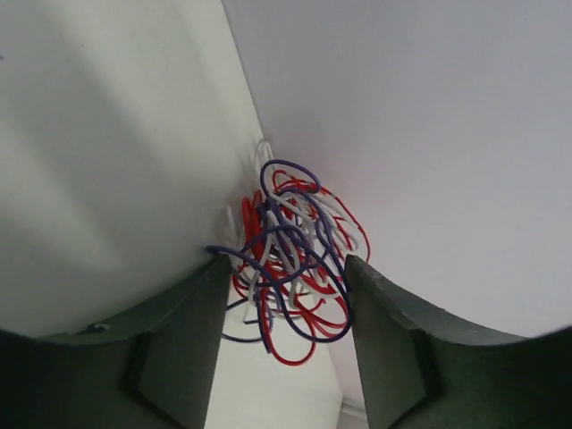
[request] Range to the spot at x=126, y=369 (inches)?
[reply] I'd estimate 2.3 in.
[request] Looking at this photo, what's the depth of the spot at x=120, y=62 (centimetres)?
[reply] About 9.5 cm.
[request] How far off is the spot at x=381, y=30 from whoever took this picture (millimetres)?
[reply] Estimated at 120 mm.
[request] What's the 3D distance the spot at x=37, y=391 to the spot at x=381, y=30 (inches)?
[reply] roughly 5.2 in
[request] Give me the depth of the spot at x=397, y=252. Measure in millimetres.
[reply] The spot at x=397, y=252 sits about 230 mm away.
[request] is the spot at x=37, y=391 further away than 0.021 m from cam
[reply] Yes.
